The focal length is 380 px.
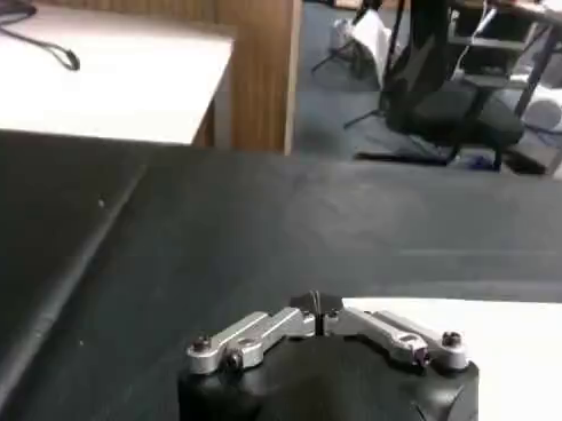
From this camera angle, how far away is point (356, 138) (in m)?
2.29

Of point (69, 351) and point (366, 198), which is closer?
point (69, 351)

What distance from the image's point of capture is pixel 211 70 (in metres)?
0.67

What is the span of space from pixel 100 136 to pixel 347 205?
0.30 meters

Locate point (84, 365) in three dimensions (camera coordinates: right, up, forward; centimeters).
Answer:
(-11.4, -9.0, 22.2)

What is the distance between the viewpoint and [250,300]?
267 mm

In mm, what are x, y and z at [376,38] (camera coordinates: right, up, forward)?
(765, 1381, 2989)

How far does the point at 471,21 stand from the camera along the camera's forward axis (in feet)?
6.12

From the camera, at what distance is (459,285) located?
290 millimetres

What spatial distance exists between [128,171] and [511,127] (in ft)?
4.76

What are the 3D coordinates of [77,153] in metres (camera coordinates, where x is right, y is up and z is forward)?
(-0.209, 0.058, 0.396)

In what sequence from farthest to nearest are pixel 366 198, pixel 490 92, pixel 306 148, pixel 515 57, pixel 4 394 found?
pixel 515 57 → pixel 306 148 → pixel 490 92 → pixel 366 198 → pixel 4 394

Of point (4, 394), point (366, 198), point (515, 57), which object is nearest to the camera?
point (4, 394)

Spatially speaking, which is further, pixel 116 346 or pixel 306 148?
pixel 306 148

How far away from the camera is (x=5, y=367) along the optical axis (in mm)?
218

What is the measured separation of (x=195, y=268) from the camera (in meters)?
0.29

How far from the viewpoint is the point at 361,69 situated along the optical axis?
322.8 centimetres

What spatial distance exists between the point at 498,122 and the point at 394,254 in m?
1.32

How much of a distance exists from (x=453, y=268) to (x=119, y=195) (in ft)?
0.98

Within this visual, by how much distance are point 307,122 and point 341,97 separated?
1.749 ft

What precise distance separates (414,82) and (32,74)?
1.24 m

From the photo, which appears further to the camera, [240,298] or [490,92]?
[490,92]

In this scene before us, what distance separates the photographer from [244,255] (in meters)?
0.30
